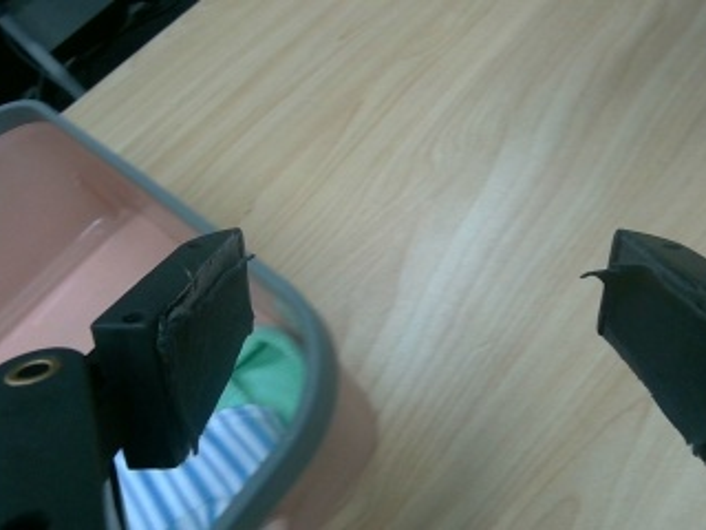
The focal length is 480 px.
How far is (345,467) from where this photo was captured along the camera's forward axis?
20.8 cm

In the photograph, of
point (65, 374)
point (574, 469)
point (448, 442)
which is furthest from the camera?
point (448, 442)

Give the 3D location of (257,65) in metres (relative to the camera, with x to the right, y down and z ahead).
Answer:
(-0.074, -0.155, 0.378)

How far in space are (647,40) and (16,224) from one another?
1.282ft

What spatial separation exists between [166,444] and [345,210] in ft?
0.691

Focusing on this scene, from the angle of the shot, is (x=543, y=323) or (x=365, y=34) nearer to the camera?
(x=543, y=323)

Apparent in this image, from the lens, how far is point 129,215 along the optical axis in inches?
12.85

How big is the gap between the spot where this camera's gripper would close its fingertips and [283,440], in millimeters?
60

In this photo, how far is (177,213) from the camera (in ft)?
0.615

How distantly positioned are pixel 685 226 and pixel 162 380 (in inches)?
8.93

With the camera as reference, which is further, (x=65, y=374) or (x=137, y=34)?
(x=137, y=34)

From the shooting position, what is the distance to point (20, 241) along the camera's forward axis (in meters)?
0.307

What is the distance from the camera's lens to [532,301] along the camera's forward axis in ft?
0.705

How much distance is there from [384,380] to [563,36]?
0.239 metres

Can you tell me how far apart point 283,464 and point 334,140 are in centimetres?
22.5

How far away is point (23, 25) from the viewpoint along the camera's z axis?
1.514 meters

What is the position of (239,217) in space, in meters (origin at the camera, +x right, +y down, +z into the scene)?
(-0.069, -0.029, 0.302)

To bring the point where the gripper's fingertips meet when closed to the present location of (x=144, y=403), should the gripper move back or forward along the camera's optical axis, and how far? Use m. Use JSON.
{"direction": "back", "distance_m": 0.035}

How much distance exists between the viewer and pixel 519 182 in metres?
0.248

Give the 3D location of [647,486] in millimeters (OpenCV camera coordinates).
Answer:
(109, 82, 168)

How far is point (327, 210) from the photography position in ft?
0.924

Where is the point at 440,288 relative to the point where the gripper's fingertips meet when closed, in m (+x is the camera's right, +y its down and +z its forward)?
(0.024, 0.009, 0.123)

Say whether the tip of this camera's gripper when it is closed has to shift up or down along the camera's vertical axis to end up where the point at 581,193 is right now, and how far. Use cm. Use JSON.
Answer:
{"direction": "up", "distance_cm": 3.8}

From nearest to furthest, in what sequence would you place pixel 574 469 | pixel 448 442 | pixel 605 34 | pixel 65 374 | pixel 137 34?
pixel 65 374 < pixel 574 469 < pixel 448 442 < pixel 605 34 < pixel 137 34

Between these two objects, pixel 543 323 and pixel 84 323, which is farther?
pixel 84 323

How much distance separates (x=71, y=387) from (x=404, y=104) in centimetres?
27.4

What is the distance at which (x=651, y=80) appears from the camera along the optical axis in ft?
0.826
